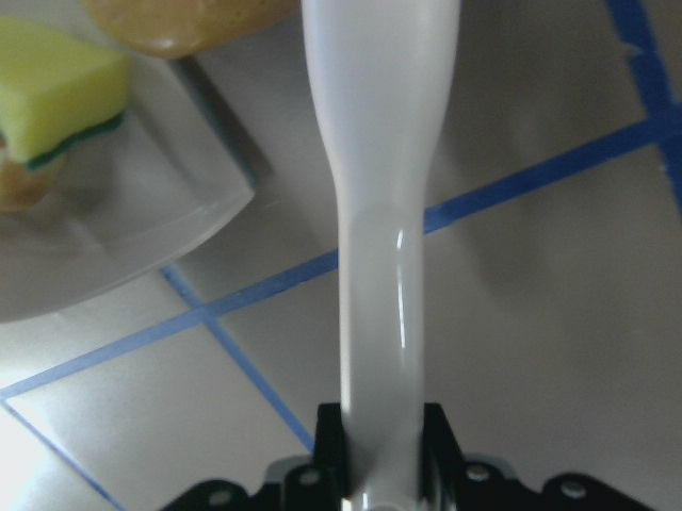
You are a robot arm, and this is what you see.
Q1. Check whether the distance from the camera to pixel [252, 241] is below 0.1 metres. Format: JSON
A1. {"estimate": false}

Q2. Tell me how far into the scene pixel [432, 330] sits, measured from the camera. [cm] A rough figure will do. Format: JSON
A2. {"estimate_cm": 25}

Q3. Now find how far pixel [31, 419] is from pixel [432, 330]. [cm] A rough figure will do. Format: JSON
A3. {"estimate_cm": 38}

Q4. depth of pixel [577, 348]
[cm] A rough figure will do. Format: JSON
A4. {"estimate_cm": 23}

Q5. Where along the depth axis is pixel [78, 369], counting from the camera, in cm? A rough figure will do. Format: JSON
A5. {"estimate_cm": 36}

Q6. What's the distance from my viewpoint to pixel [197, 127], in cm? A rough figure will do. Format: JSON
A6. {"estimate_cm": 22}

